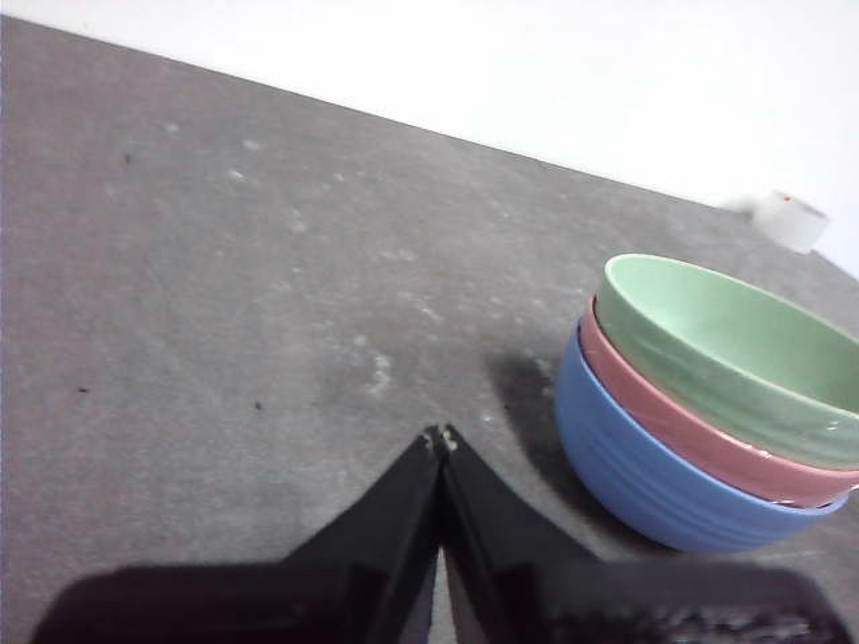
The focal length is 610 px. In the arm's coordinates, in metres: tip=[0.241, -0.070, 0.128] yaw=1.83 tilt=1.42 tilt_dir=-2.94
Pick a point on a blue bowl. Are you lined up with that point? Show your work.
Blue bowl: pixel (644, 463)
Where the gripper would land, going straight down: below the picture
Offset right in the picture ≈ 0.117 m
Offset up in the picture ≈ 0.096 m
Picture right, in the arm's axes = (cos(yaw), sin(yaw)) = (cos(1.83), sin(1.83)) = (-0.256, 0.967)
Picture up, in the arm's axes = (-sin(yaw), cos(yaw)) = (-0.967, -0.256)
Move = offset right × picture right + offset up × picture up = 0.117 × (-0.256, 0.967) + 0.096 × (-0.967, -0.256) = (-0.123, 0.089) m
Target = tip + move = (0.241, -0.070) + (-0.123, 0.089) = (0.118, 0.019) m
Distance to move = √((-0.123)² + 0.089²) = 0.152 m
Lined up (within 0.02 m)? 0.152 ≥ 0.02, so no
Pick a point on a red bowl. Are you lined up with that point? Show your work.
Red bowl: pixel (685, 427)
Where the gripper would land, going straight down: below the picture
Offset right in the picture ≈ 0.118 m
Offset up in the picture ≈ 0.092 m
Picture right, in the arm's axes = (cos(yaw), sin(yaw)) = (cos(1.83), sin(1.83)) = (-0.256, 0.967)
Picture up, in the arm's axes = (-sin(yaw), cos(yaw)) = (-0.967, -0.256)
Move = offset right × picture right + offset up × picture up = 0.118 × (-0.256, 0.967) + 0.092 × (-0.967, -0.256) = (-0.119, 0.091) m
Target = tip + move = (0.241, -0.070) + (-0.119, 0.091) = (0.122, 0.021) m
Distance to move = √((-0.119)² + 0.091²) = 0.150 m
Lined up (within 0.02 m)? 0.150 ≥ 0.02, so no
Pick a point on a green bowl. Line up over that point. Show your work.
Green bowl: pixel (732, 342)
Where the gripper would land, going straight down: below the picture
Offset right in the picture ≈ 0.197 m
Offset up in the picture ≈ 0.203 m
Picture right, in the arm's axes = (cos(yaw), sin(yaw)) = (cos(1.83), sin(1.83)) = (-0.256, 0.967)
Picture up, in the arm's axes = (-sin(yaw), cos(yaw)) = (-0.967, -0.256)
Move = offset right × picture right + offset up × picture up = 0.197 × (-0.256, 0.967) + 0.203 × (-0.967, -0.256) = (-0.247, 0.139) m
Target = tip + move = (0.241, -0.070) + (-0.247, 0.139) = (-0.006, 0.069) m
Distance to move = √((-0.247)² + 0.139²) = 0.283 m
Lined up to begin with (within 0.02 m)? 0.283 ≥ 0.02, so no
